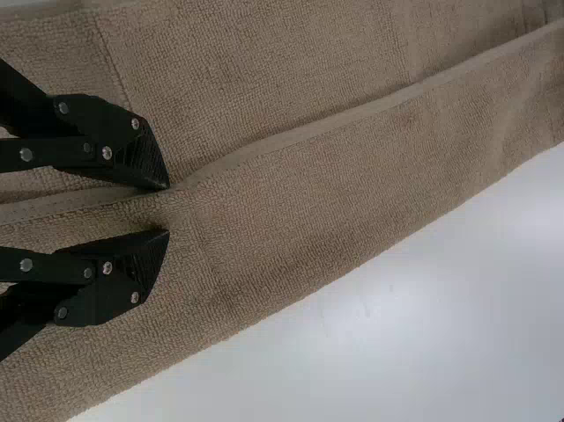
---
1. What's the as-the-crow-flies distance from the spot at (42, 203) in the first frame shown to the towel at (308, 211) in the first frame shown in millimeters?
153mm
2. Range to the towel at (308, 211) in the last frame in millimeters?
243mm
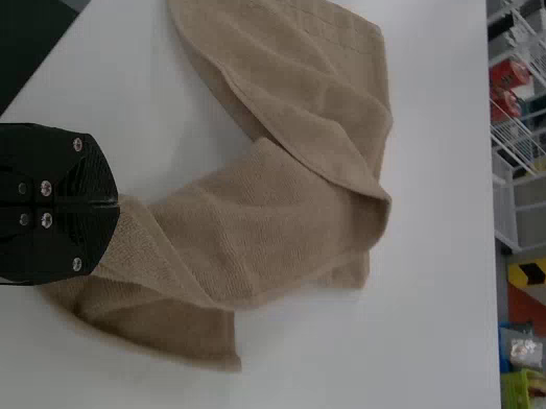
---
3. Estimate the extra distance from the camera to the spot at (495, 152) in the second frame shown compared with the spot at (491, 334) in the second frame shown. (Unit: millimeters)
1742mm
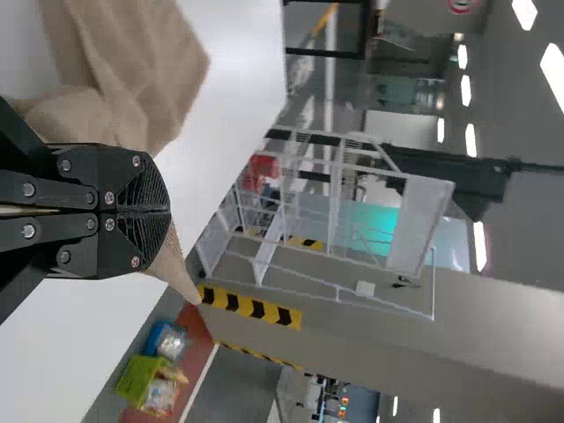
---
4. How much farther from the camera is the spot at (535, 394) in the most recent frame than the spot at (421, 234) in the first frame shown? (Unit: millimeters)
1692mm
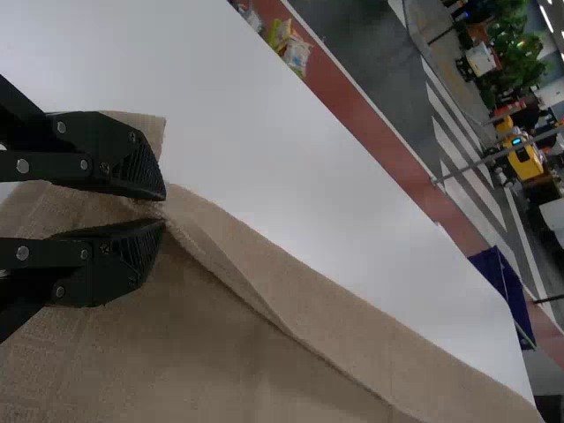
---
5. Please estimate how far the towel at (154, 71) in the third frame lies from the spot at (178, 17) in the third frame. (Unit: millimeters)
102mm
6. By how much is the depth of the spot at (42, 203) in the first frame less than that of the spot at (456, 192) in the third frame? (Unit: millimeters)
2043mm
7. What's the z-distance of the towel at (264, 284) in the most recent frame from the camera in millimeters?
321mm
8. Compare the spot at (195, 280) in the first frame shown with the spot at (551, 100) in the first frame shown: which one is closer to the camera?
the spot at (195, 280) in the first frame shown
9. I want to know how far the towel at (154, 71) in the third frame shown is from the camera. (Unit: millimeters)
500mm
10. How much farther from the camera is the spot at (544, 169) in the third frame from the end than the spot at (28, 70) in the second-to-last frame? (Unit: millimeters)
1808mm
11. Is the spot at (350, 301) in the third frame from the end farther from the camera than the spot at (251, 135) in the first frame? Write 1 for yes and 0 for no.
1
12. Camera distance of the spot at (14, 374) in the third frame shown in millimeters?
380mm
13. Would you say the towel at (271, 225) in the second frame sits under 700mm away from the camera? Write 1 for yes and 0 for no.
1
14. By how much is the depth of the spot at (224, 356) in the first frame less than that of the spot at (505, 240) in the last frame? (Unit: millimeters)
4889mm
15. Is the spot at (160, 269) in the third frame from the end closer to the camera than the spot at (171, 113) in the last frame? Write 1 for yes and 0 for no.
1
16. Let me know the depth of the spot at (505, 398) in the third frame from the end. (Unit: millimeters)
1752mm
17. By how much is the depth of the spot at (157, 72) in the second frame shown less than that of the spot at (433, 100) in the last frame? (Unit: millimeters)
4818mm
